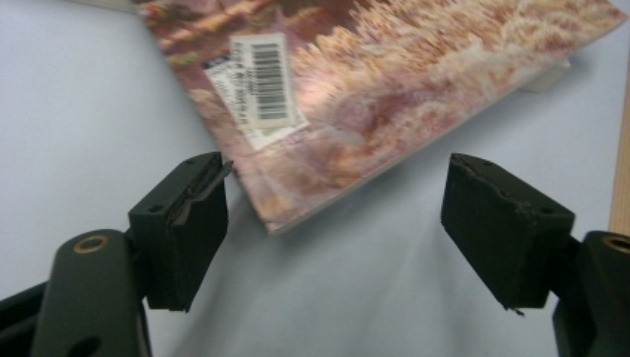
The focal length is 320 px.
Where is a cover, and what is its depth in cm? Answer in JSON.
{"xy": [401, 64], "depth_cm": 11.7}
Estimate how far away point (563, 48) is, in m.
0.126
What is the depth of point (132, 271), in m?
0.061
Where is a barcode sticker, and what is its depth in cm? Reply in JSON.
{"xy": [260, 73], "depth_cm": 11.2}
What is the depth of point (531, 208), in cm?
6.6
